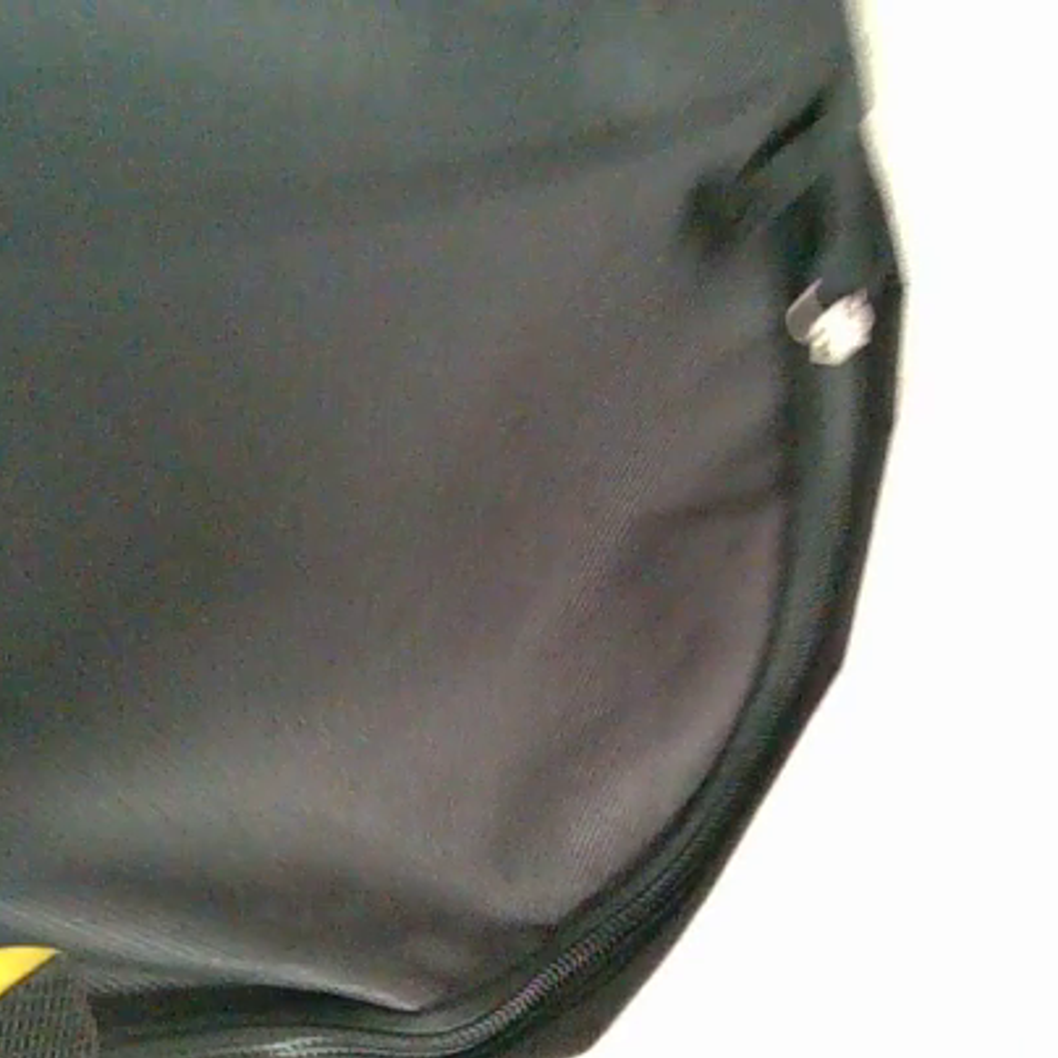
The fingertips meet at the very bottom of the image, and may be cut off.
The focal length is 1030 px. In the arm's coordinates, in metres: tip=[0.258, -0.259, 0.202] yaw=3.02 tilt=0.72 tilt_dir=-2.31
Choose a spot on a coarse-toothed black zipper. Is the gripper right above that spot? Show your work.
Coarse-toothed black zipper: at (784, 195)
Spot straight below the gripper: (247, 843)
Offset right in the picture: about 0.091 m
Offset up in the picture: about 0.147 m
Picture right, in the arm's axes = (cos(yaw), sin(yaw)) = (cos(3.02), sin(3.02)) = (-0.993, 0.121)
Picture up, in the arm's axes = (-sin(yaw), cos(yaw)) = (-0.121, -0.993)
Move = offset right * picture right + offset up * picture up = 0.091 * (-0.993, 0.121) + 0.147 * (-0.121, -0.993) = (-0.108, -0.135) m
Goal = tip + move = (0.258, -0.259) + (-0.108, -0.135) = (0.150, -0.394) m
Distance to move = sqrt((-0.108)^2 + (-0.135)^2) = 0.173 m
Lined up (within 0.02 m)? 0.173 >= 0.02, so no
